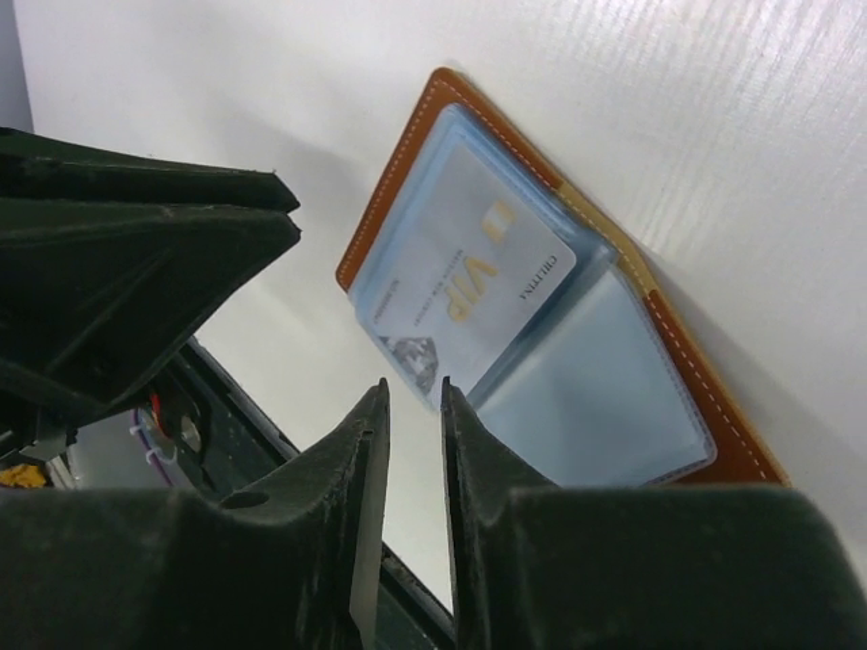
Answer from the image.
Q: Forward distance along the gripper's axis, fingertips to the pale VIP card? [meters] Roughly is fine.
A: 0.05 m
Q: Hey, is the hand aimed at the pale VIP card to within about 0.01 m? (Y/N)
A: N
